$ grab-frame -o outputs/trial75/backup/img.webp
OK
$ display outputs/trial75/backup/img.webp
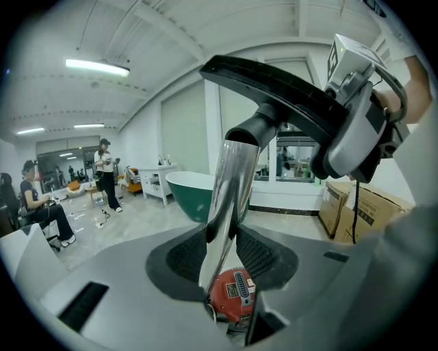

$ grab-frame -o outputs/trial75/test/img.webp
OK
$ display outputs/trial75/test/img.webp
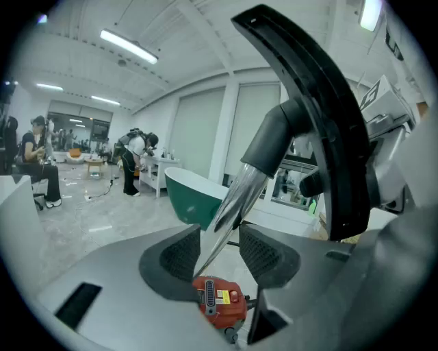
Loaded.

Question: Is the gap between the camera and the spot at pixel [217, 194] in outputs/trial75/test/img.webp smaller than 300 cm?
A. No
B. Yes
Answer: B. Yes

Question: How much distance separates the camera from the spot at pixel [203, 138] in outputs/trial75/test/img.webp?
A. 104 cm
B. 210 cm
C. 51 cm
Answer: B. 210 cm

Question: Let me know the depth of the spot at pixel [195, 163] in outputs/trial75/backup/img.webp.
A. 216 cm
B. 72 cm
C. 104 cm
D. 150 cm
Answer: A. 216 cm

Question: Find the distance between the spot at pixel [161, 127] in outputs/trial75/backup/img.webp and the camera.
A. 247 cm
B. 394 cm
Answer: A. 247 cm

